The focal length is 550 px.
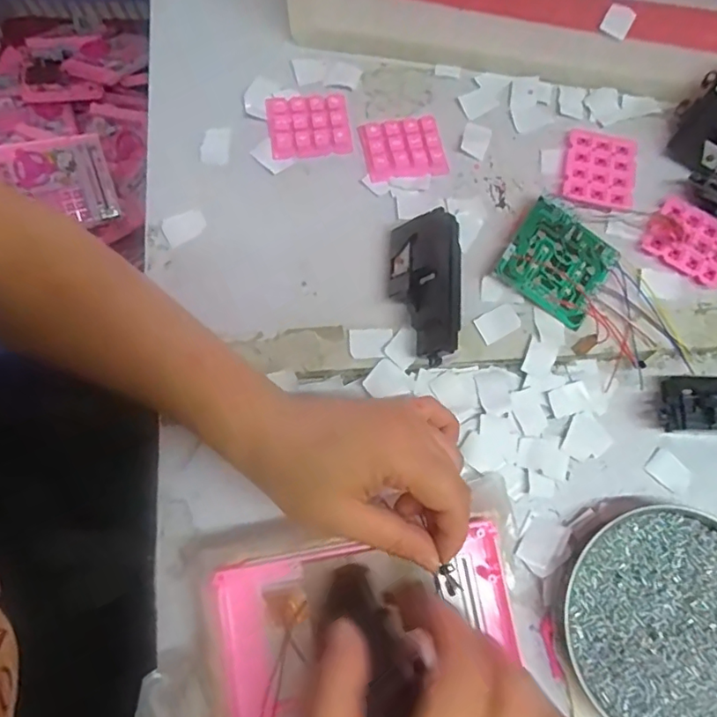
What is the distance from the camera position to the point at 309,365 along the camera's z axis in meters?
0.367

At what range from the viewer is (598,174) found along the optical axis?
1.321 feet

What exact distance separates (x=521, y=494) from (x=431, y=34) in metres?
0.349

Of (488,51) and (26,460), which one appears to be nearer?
(26,460)

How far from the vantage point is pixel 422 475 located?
267mm

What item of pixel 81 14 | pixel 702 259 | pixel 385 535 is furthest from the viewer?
pixel 81 14

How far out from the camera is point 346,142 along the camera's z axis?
1.332ft

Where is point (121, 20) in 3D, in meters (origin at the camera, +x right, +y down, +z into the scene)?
(-0.463, -0.661, 1.077)

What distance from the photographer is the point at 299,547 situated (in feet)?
1.040

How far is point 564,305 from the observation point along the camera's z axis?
0.381 meters

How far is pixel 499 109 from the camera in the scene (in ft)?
1.379

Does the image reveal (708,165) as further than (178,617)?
Yes

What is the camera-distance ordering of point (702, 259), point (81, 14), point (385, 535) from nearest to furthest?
1. point (385, 535)
2. point (702, 259)
3. point (81, 14)

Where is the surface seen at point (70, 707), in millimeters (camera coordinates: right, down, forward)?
(-190, 230, 363)

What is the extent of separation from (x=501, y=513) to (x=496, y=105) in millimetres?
301

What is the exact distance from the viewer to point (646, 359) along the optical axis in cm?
37.7

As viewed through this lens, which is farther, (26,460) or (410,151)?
(410,151)

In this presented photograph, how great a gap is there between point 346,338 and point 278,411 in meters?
0.096

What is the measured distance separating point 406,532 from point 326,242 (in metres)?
0.209

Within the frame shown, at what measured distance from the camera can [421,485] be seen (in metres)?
0.267

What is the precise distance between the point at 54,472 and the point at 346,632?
0.241m

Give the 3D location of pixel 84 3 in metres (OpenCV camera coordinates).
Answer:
(-0.518, -0.671, 1.040)

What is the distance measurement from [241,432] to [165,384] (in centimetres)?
5.0
